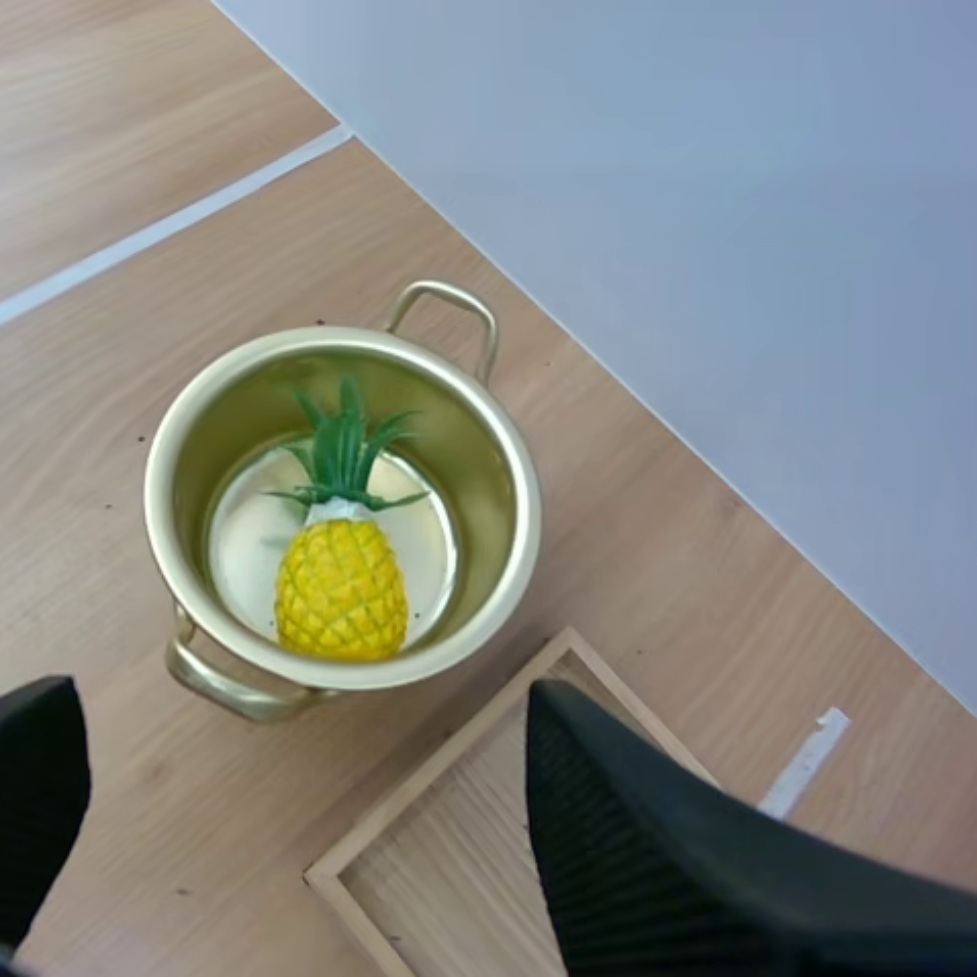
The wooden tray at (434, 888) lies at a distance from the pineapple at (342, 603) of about thirteen centimetres.
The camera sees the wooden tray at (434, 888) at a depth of thirty-three centimetres.
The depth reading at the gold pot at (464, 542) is thirty-nine centimetres.
